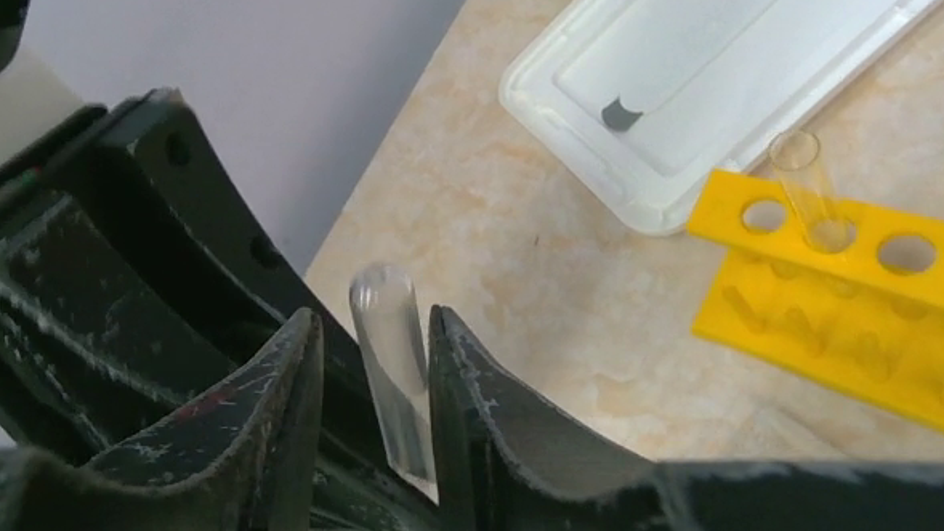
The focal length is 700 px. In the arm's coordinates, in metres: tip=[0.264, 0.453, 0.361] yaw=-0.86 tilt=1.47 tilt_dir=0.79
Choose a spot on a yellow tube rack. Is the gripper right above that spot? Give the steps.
Yellow tube rack: pixel (930, 347)
Where the gripper would land: (376, 323)
Offset right in the picture ≈ 0.118 m
Offset up in the picture ≈ 0.077 m (as if seen from straight overhead; perspective puts the point's pixel below the landing spot)
Picture right, in the arm's axes = (cos(yaw), sin(yaw)) = (cos(-0.86), sin(-0.86)) = (0.652, -0.758)
Picture up, in the arm's axes = (-sin(yaw), cos(yaw)) = (0.758, 0.652)
Move = offset right * picture right + offset up * picture up = 0.118 * (0.652, -0.758) + 0.077 * (0.758, 0.652) = (0.135, -0.039) m
Goal = tip + move = (0.264, 0.453) + (0.135, -0.039) = (0.399, 0.414) m
Length of the move = sqrt(0.135^2 + (-0.039)^2) = 0.141 m
Lined up (within 0.02 m)? 0.141 >= 0.02, so no
